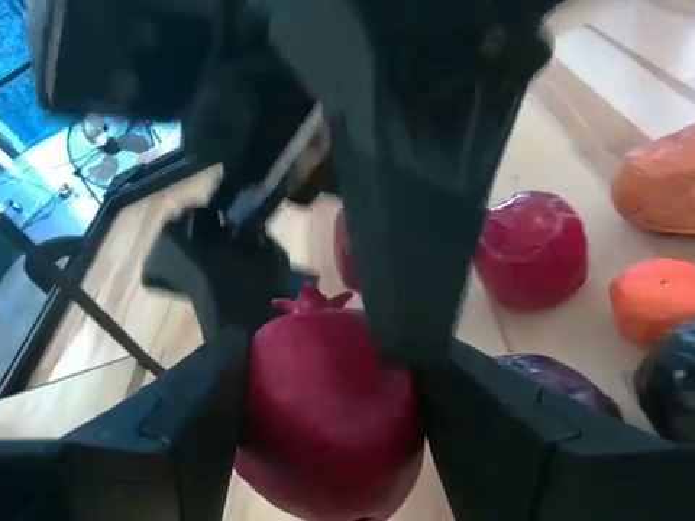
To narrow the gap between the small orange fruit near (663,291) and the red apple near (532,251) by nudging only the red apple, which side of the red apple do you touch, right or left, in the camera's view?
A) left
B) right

A

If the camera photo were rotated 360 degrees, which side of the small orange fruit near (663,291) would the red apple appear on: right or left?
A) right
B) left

B

